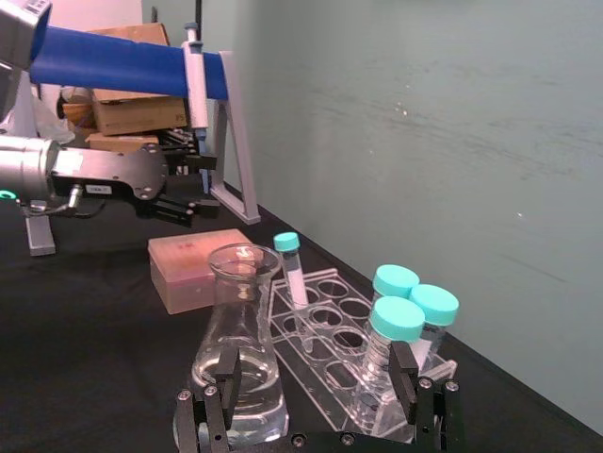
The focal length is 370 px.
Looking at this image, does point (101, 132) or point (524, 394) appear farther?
point (101, 132)

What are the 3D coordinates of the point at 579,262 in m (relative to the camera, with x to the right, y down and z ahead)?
(0.474, 0.060, 0.622)

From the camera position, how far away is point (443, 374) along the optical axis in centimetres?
27.0

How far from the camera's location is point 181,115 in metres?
1.787

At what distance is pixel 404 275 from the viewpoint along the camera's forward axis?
0.292 meters

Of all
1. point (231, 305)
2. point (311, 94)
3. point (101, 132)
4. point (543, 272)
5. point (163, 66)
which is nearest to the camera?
point (231, 305)

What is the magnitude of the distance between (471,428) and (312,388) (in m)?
0.141

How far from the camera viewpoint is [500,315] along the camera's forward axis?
0.749 m

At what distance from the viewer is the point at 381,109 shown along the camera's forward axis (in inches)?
35.87

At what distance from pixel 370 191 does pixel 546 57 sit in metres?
0.471

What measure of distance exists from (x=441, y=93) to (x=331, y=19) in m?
0.419

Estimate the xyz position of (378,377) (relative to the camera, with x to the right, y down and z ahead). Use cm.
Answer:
(5.4, 10.4, 25.7)

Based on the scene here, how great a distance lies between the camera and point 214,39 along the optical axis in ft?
5.125

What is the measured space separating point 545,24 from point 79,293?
2.603ft

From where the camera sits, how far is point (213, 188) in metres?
0.741

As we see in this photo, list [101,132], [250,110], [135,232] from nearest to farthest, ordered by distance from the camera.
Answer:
[135,232] < [250,110] < [101,132]

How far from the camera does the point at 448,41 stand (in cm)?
74.8

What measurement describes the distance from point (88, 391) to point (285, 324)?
0.621 ft

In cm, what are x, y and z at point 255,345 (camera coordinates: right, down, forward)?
(-2.9, 7.7, 24.2)

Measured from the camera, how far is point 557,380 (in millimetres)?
685

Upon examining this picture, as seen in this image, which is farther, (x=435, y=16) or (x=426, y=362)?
(x=435, y=16)

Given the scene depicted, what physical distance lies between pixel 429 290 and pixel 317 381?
0.139 m

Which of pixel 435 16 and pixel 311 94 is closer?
pixel 435 16
